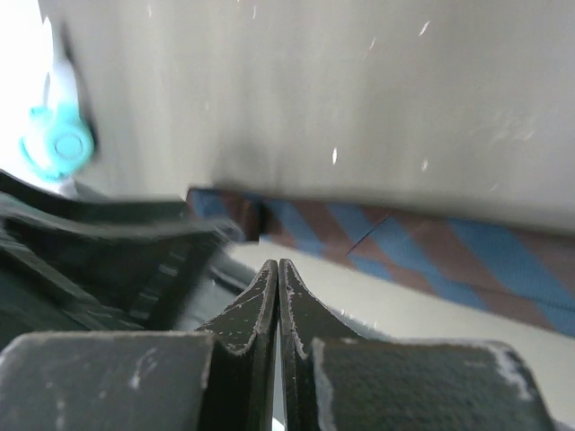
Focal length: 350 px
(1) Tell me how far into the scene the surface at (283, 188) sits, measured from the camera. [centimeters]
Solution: 27.8 centimeters or so.
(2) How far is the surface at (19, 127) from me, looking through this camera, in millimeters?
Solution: 601 millimeters, roughly.
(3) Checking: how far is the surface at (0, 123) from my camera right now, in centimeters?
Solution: Maybe 58.2 centimeters.
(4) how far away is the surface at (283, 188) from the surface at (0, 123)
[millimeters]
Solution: Around 581 millimeters.
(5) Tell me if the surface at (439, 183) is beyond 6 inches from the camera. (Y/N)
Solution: Y.
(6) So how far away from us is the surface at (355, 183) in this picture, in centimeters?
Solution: The surface at (355, 183) sits about 23.3 centimeters away.
